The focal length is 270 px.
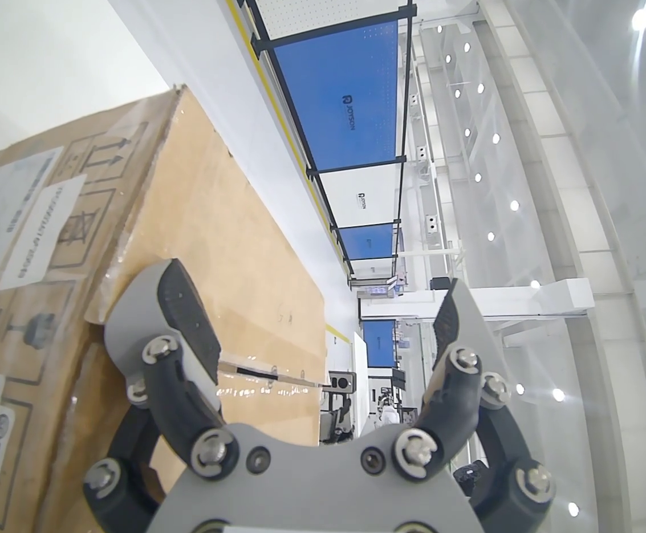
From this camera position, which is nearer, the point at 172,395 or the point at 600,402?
the point at 172,395

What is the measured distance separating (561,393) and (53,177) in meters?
6.092

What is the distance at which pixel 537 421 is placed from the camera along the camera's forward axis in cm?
461.8

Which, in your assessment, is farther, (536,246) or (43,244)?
(536,246)

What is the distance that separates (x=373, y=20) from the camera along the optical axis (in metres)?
1.824

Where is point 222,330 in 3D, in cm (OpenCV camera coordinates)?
(-5.4, 3.4, 14.4)

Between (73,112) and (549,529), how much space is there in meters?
7.203

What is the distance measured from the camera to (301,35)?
1.922m

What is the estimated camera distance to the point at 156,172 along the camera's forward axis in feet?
0.351

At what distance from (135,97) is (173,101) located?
0.226 metres

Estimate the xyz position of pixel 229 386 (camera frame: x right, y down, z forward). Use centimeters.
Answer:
(-5.2, 6.7, 14.8)

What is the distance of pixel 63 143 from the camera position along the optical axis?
0.127 m

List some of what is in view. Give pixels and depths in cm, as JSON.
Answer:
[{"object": "cardboard box", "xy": [218, 213], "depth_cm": 15.0}]

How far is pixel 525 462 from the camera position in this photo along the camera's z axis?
6.4cm

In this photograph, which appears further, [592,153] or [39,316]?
[592,153]

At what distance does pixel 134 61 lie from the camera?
27.4 cm

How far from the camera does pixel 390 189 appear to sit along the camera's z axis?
349.4 cm

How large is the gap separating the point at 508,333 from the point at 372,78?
5627mm
